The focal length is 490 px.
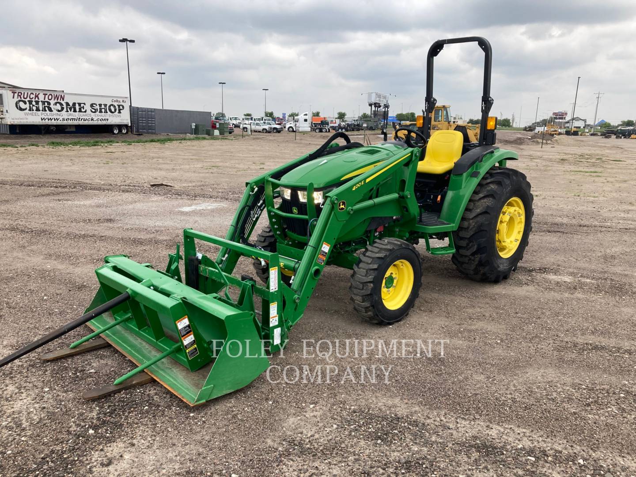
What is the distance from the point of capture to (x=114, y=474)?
2.69 meters

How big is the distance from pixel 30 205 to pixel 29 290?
5595 mm

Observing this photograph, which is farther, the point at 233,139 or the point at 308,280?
the point at 233,139

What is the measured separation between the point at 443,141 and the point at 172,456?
4419 mm

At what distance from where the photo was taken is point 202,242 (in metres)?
7.67

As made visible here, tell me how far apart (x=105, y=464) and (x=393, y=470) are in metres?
1.61

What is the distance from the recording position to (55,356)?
3.87 metres

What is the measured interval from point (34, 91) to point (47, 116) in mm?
1642

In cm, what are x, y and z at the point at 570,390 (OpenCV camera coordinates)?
(183, 110, 355)

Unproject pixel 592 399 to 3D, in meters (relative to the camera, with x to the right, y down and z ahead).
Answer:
(1.93, 1.13, 3.44)

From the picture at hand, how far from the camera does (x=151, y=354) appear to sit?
3.79 metres

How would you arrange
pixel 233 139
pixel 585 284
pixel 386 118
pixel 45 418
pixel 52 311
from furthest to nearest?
pixel 233 139 > pixel 386 118 > pixel 585 284 > pixel 52 311 > pixel 45 418

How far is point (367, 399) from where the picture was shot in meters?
3.42

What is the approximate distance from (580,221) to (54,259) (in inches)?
355

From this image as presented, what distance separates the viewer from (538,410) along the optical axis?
329 centimetres

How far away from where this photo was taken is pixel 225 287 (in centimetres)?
408

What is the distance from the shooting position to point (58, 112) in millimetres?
31969

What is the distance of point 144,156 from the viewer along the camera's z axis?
21.4 meters

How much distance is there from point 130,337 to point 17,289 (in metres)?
2.24

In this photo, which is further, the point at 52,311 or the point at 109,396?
the point at 52,311

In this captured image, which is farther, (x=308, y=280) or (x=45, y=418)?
(x=308, y=280)

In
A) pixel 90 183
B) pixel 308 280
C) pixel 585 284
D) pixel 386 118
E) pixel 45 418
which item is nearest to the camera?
pixel 45 418

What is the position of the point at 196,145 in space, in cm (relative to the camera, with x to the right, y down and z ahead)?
(-761, -584, 3064)
